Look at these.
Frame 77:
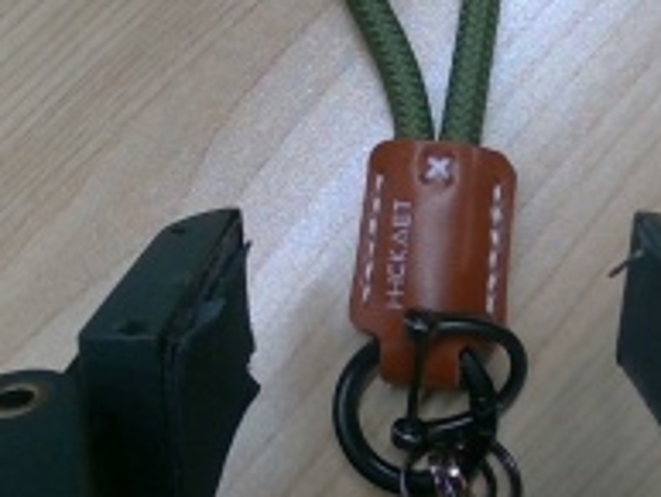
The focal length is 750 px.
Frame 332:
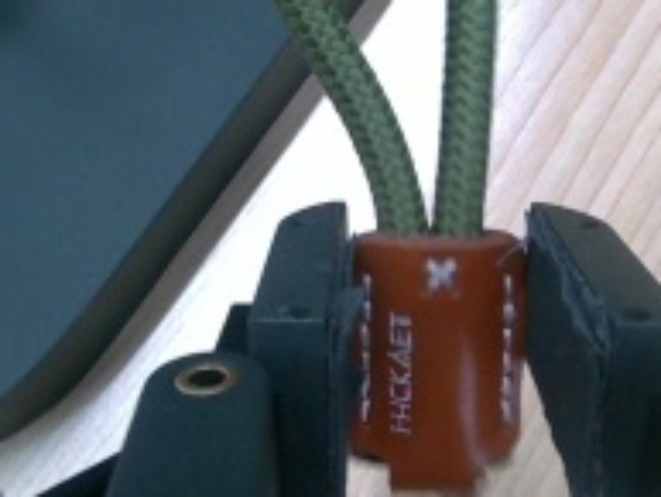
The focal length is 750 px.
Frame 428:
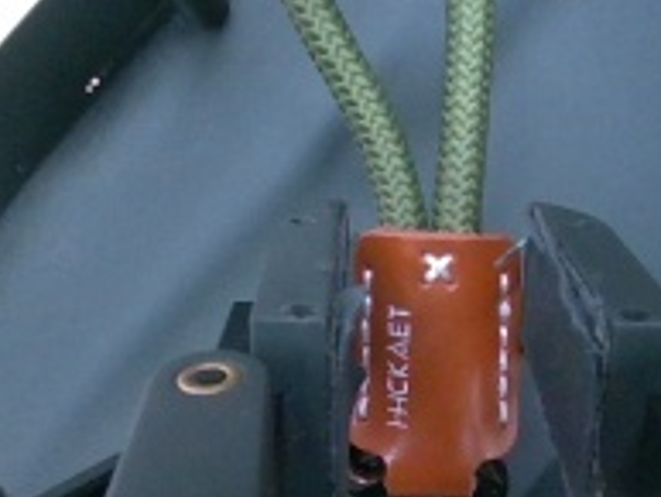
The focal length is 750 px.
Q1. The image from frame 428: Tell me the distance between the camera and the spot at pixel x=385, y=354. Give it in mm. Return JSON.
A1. {"result_mm": 93}

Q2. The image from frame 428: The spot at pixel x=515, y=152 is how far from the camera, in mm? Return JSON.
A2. {"result_mm": 166}

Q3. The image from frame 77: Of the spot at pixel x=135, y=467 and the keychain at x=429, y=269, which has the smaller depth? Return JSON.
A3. {"result": "spot at pixel x=135, y=467"}

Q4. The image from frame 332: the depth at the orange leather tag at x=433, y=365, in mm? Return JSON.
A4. {"result_mm": 90}

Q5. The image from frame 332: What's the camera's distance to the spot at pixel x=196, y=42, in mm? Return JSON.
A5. {"result_mm": 231}

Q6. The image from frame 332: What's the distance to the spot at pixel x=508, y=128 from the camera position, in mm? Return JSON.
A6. {"result_mm": 219}

